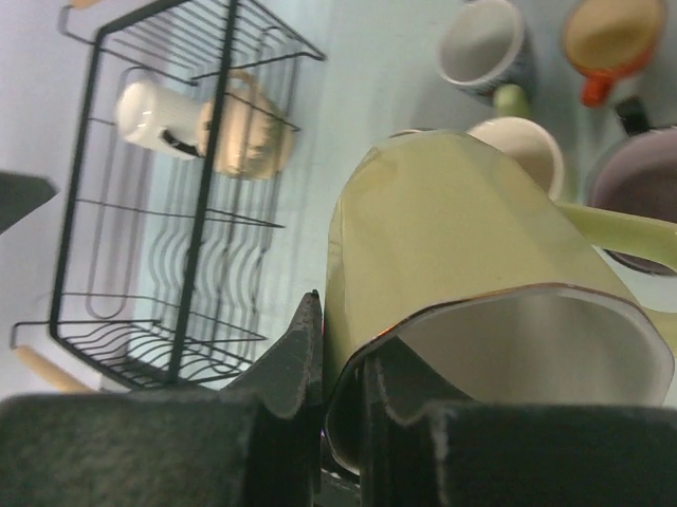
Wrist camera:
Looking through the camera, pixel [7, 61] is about 69 cm away.
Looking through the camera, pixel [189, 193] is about 72 cm away.
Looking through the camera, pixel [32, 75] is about 72 cm away.
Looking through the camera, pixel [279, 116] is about 52 cm away.
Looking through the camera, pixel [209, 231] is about 67 cm away.
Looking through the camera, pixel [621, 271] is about 34 cm away.
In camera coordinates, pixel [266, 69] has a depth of 63 cm.
